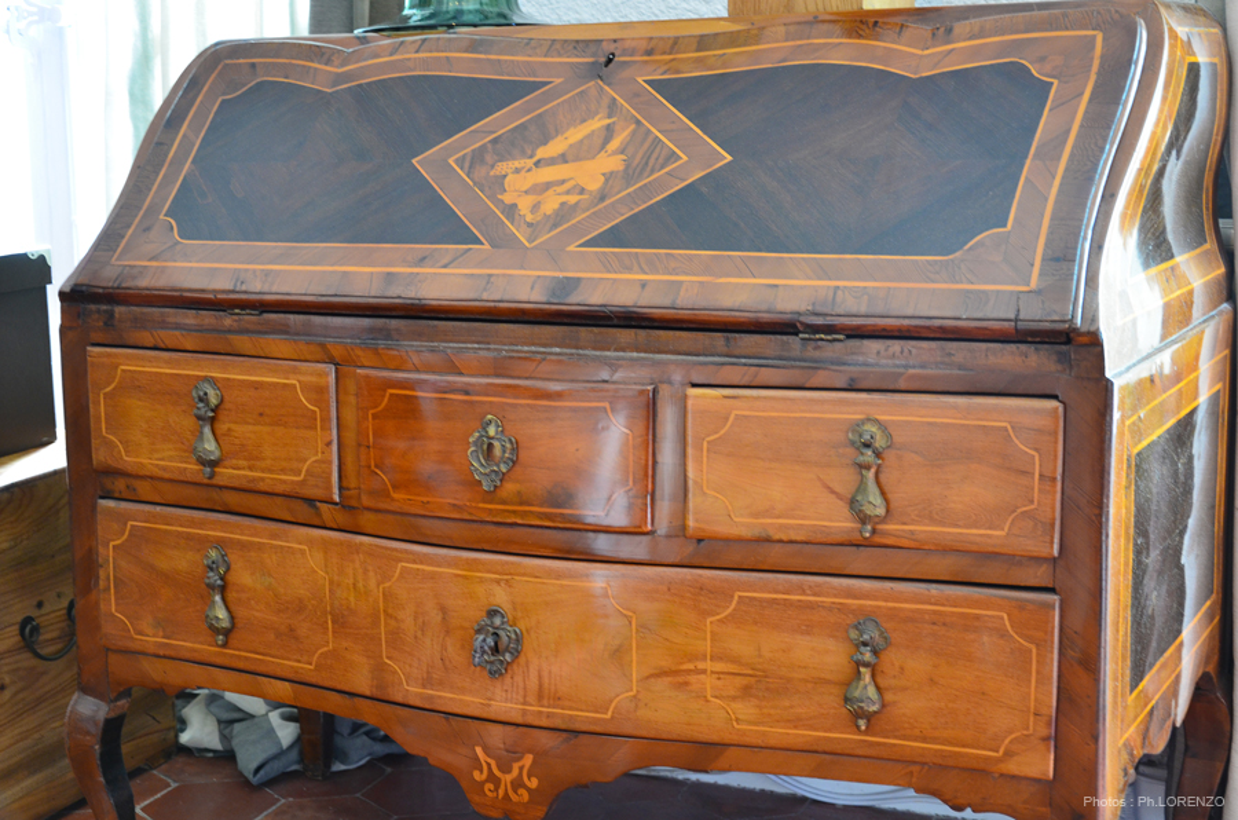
**Question:** If you measured straight from the brass hardware at (868, 468) to the dark wood veneer panel at (849, 160) with a ruler, what would you get? In m, please.
**Answer:** 0.3 m

**Question:** Work out how long the wide drawer at (594, 640) is. In m, please.
**Answer:** 0.8 m

**Question:** What's the depth to the dark wood veneer panel at (849, 160)? In m, please.
**Answer:** 1.4 m

**Question:** Tell which of the brass hardware at (868, 468) and the small drawer at (876, 469) is physically bigger.
**Answer:** the small drawer

**Question:** What size is the dark wood veneer panel at (849, 160) along its longest edge? In m, please.
**Answer:** 0.4 m

